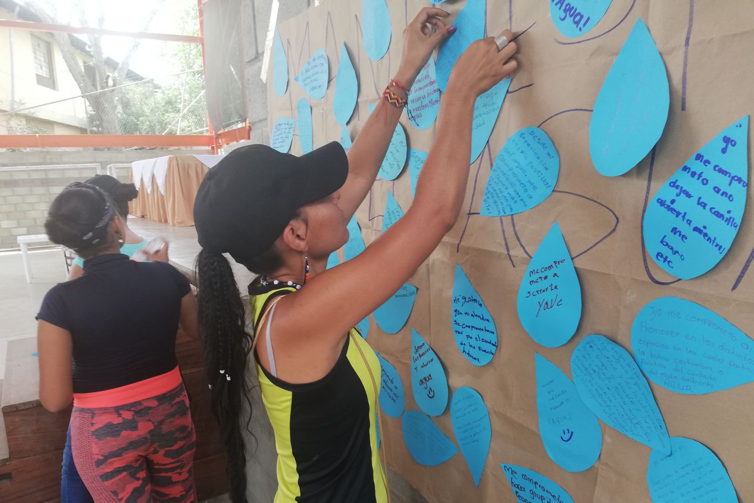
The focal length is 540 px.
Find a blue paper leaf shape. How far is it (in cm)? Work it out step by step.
Position in the image: (700, 206)
Edges: (667, 272), (747, 115)
Span in pixels = sqrt((747 - 667)^2 + (272 - 115)^2) = 176 px
Real span ≈ 22.6 cm
Depth = focal length * real span / span in pixels = 540 * 22.6 / 176 = 69.3 cm
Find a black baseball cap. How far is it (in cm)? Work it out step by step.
Position in the image: (261, 195)
Edges: (197, 231), (344, 151)
Span in pixels = sqrt((344 - 197)^2 + (231 - 151)^2) = 167 px
Real span ≈ 28.0 cm
Depth = focal length * real span / span in pixels = 540 * 28.0 / 167 = 90.5 cm
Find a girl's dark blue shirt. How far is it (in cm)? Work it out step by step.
Position in the image: (118, 319)
Edges: (73, 391), (164, 262)
Span in pixels = sqrt((164 - 73)^2 + (391 - 262)^2) = 158 px
Real span ≈ 41.3 cm
Depth = focal length * real span / span in pixels = 540 * 41.3 / 158 = 141.2 cm
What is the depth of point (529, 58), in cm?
86.5
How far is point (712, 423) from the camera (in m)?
0.71
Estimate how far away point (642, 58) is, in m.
0.73
